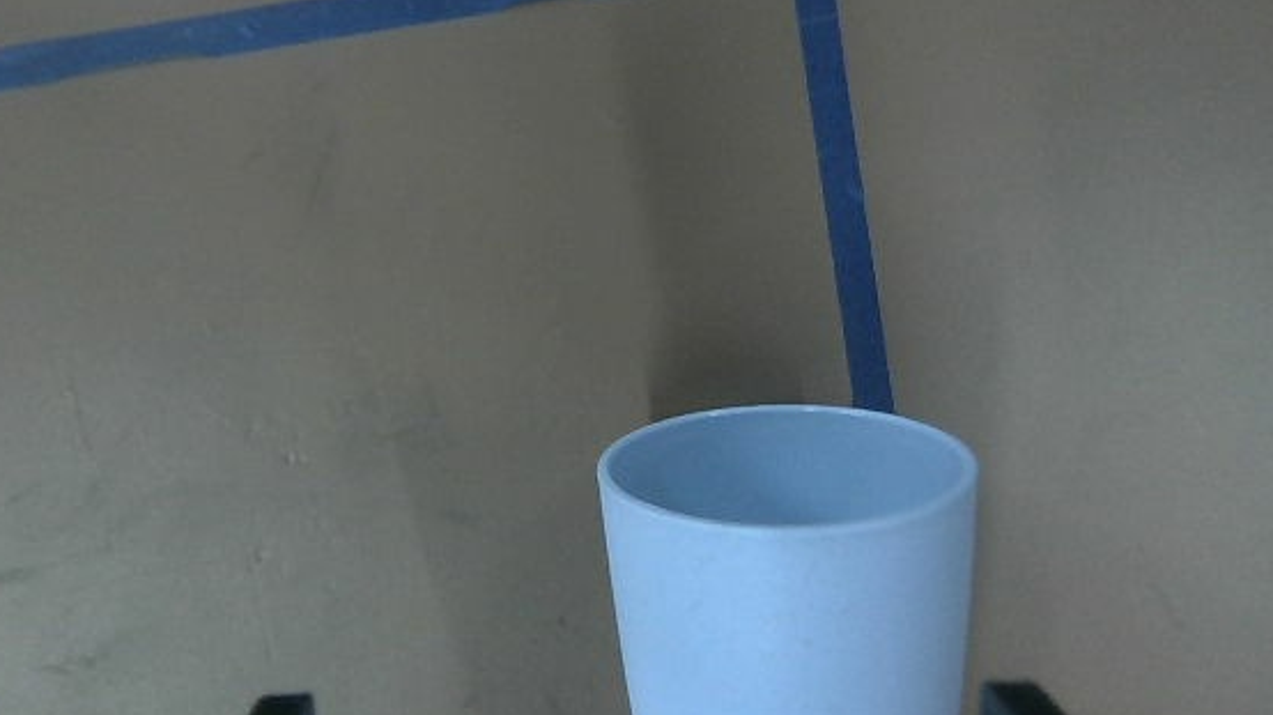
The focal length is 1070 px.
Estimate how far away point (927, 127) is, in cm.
26.0
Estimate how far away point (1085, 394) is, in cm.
26.9
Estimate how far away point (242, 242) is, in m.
0.252
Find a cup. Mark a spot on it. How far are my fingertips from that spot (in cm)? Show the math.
Where the fingertips would meet: pixel (640, 709), depth ~ 16.0 cm
Cup: pixel (793, 541), depth ~ 19.4 cm
Forward = object depth - fingertip depth = 19.4 - 16.0 = 3.4 cm
Right of the fingertips ~ 3.1 cm
Down from the fingertips ~ -1.9 cm
Distance = sqrt(forward**2 + right**2 + down**2) = sqrt(3.4**2 + 3.1**2 + (-1.9)**2) = 5.0 cm
